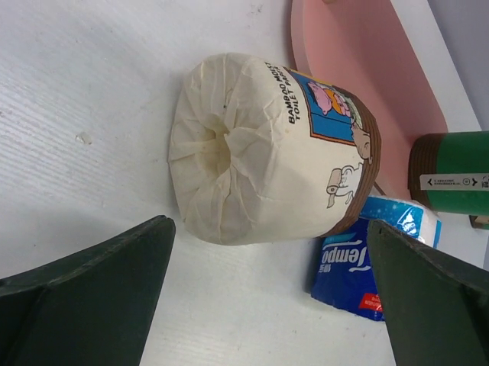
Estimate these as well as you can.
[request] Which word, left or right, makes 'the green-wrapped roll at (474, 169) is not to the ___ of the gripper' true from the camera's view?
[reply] Left
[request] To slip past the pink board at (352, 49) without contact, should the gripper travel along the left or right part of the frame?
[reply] Left
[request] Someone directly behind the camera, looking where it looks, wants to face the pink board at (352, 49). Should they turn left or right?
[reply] Right
